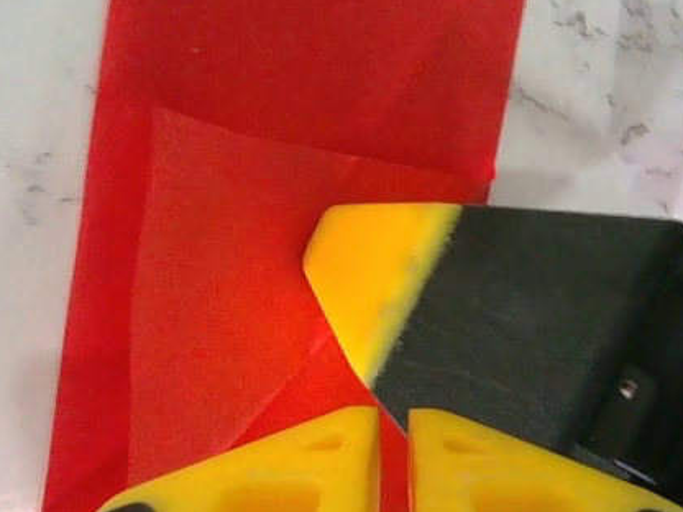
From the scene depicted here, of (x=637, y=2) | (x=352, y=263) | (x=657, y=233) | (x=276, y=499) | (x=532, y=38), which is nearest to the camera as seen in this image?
(x=276, y=499)

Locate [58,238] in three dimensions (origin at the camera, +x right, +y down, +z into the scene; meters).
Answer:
(-0.049, -0.003, 0.115)

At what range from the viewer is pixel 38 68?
0.108m

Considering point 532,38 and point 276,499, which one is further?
point 532,38

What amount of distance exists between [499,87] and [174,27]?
8.3cm

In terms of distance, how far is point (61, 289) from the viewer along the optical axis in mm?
117

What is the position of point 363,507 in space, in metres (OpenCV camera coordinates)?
(0.002, 0.026, 0.066)

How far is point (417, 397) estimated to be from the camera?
10.6 centimetres

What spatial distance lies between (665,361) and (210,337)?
8.5 centimetres

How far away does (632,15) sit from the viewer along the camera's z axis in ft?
0.607

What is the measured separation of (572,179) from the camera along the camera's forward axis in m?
0.184

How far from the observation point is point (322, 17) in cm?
13.3

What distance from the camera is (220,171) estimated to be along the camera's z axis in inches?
5.02

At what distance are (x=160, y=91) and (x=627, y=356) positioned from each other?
0.094m

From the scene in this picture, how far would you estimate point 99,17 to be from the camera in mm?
111

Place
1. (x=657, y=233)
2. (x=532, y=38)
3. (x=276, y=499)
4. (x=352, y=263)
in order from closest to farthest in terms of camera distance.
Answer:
1. (x=276, y=499)
2. (x=657, y=233)
3. (x=352, y=263)
4. (x=532, y=38)

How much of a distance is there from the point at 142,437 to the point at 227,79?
72 millimetres

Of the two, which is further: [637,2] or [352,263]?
[637,2]

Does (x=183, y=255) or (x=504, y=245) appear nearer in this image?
(x=504, y=245)

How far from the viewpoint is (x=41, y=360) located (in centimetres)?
11.7

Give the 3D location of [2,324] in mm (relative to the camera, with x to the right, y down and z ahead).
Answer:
(-57, 11, 113)

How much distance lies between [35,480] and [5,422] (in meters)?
0.013

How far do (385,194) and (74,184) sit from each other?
0.066m
